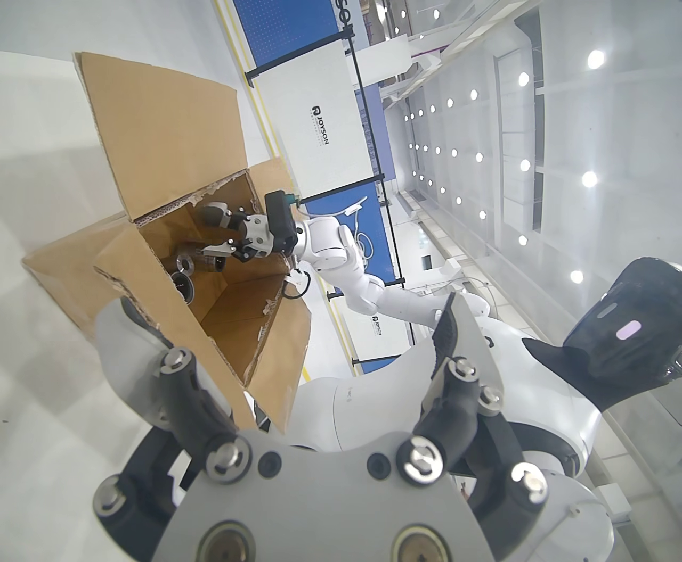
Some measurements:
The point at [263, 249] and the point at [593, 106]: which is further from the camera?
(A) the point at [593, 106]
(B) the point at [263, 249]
A
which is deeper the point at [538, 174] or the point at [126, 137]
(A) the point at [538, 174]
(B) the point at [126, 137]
A
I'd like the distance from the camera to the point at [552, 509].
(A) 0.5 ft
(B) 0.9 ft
B
